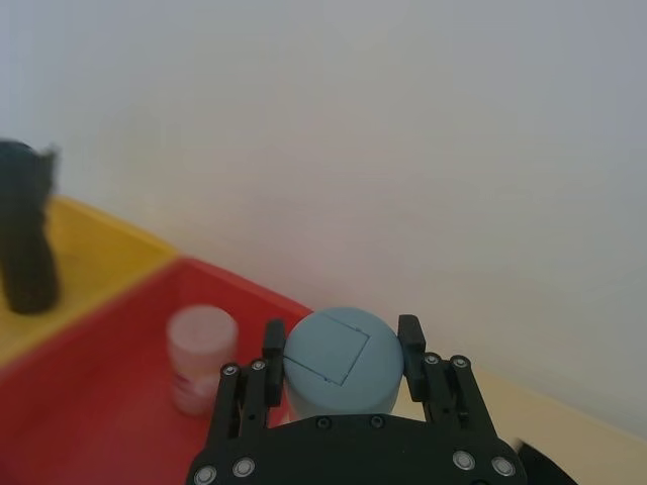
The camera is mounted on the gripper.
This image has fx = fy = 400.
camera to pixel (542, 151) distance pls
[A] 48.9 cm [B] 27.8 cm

B

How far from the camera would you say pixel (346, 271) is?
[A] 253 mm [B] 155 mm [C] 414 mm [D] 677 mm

C

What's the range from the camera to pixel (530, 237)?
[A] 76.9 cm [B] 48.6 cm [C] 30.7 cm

C

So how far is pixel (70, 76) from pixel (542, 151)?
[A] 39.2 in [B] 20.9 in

B

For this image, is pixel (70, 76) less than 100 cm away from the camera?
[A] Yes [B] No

A

